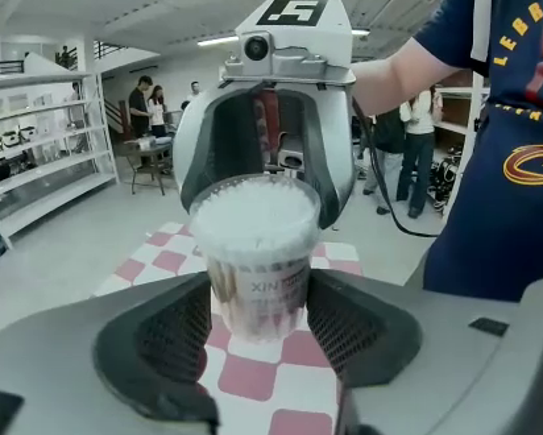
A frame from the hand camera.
Q1. Distance of the spot at (257, 136) from the lens?
A1. About 17 cm.

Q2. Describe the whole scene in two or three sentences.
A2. A gripper holds a clear tub of white-tipped swabs above a red and white checkered surface, with a second gripper-like device bearing a camera and a black and white marker facing it. A person in a dark blue outfit stands on the right with an arm reaching towards that device. Behind them is a bright indoor room with white shelves on the left and several people standing in the background.

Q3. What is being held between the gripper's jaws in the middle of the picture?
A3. A clear tub of cotton swabs

Q4. From this vantage point, how far off is the spot at (347, 239)?
A4. About 190 cm.

Q5. does the spot at (405, 182) sit closer to the lens than the spot at (85, 249) does
Return a boolean.
A5. False

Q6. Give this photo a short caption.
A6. Grippers and a swab tub over a checkered table

Q7. How far back from the lens is the cotton swab container @ (253, 255)?
A7. About 7 cm.

